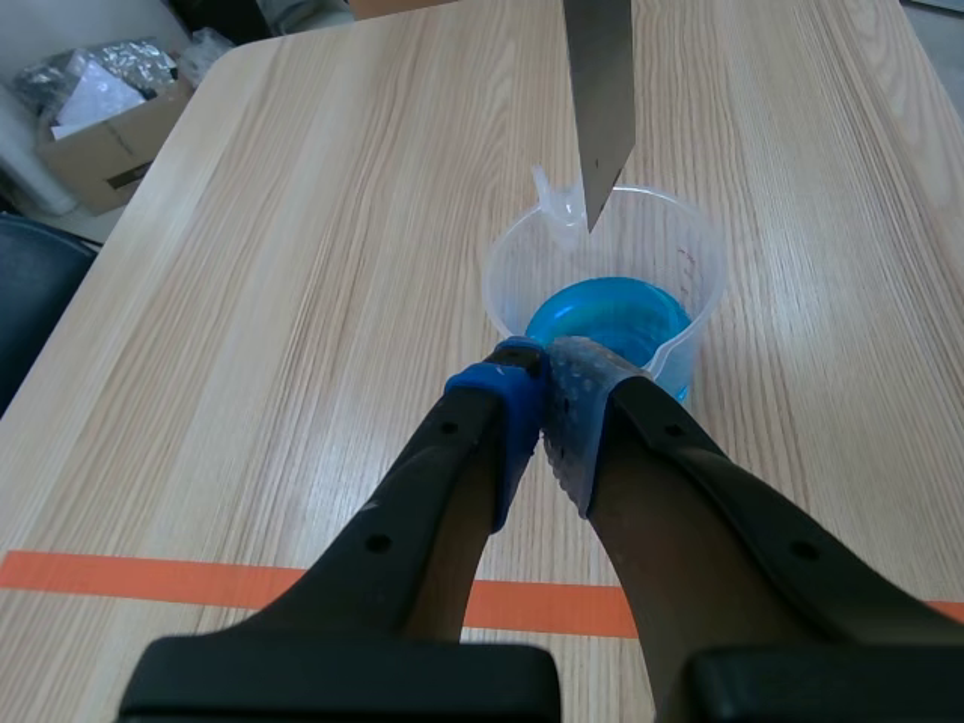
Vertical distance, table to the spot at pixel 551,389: 5.9in.
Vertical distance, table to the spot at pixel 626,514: 6.2in.
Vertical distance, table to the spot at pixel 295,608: 7.7in.
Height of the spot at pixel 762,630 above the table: 7.1in.
